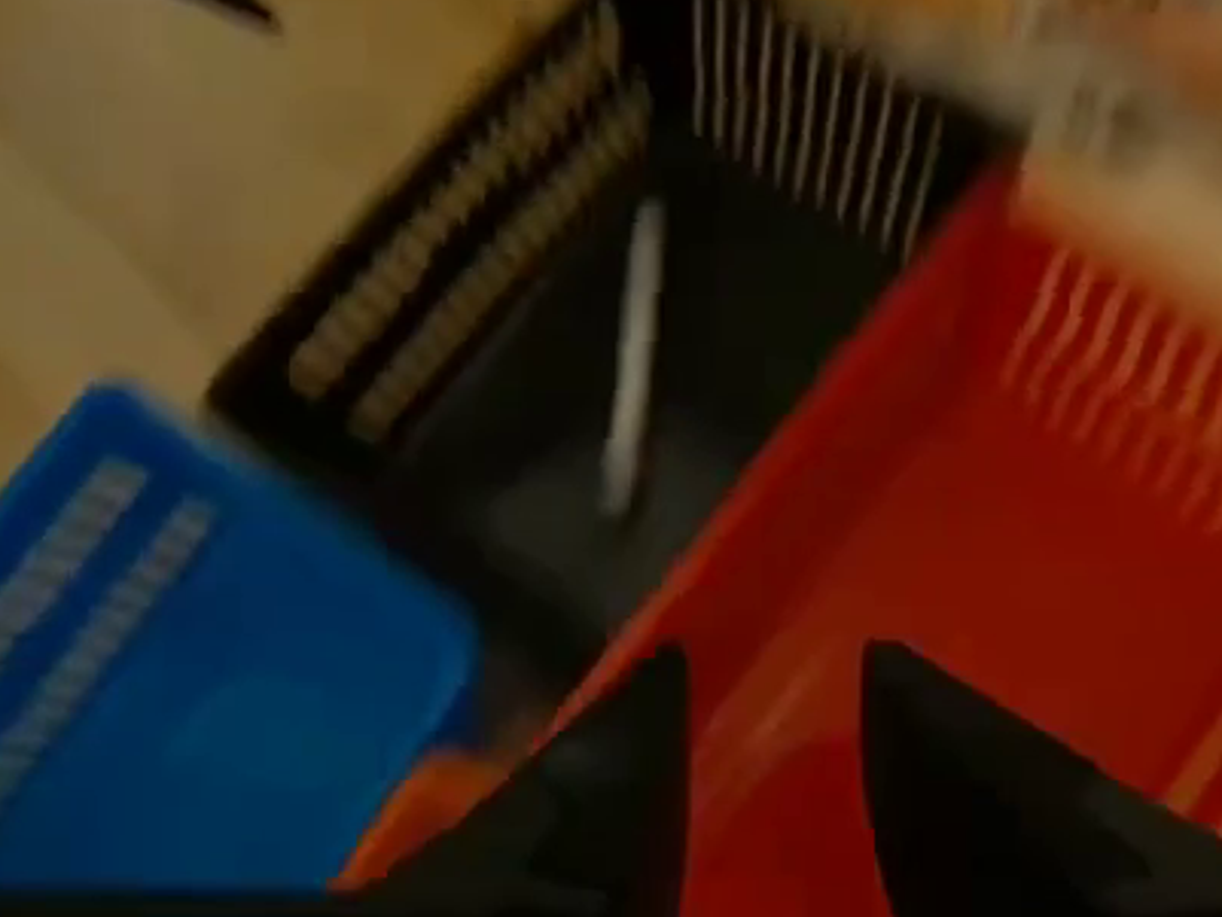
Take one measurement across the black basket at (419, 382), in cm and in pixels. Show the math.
Physical size ≈ 15.6 cm
Edge pixels: (390, 538), (803, 29)
Size in pixels = √((803 − 390)² + (538 − 29)²) = 655 px
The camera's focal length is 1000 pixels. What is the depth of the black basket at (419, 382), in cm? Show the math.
Distance from the camera = focal length × physical size ÷ size in pixels = 1000 × 15.6 ÷ 655 = 23.8 cm
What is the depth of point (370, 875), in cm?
18.0
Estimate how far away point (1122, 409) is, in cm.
21.6
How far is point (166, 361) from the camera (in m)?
0.28
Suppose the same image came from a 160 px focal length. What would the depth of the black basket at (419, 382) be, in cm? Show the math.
Distance from the camera = focal length × physical size ÷ size in pixels = 160 × 15.6 ÷ 655 = 3.8 cm
